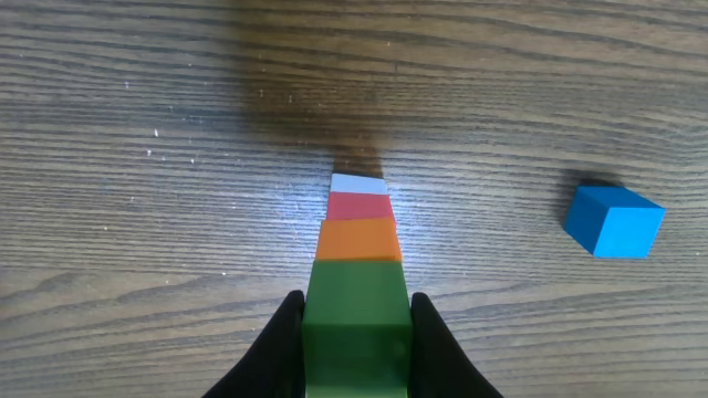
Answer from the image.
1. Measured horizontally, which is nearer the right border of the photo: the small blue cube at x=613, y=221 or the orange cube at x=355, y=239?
The small blue cube.
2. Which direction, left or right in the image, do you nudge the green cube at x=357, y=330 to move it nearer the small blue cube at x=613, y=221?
Right.
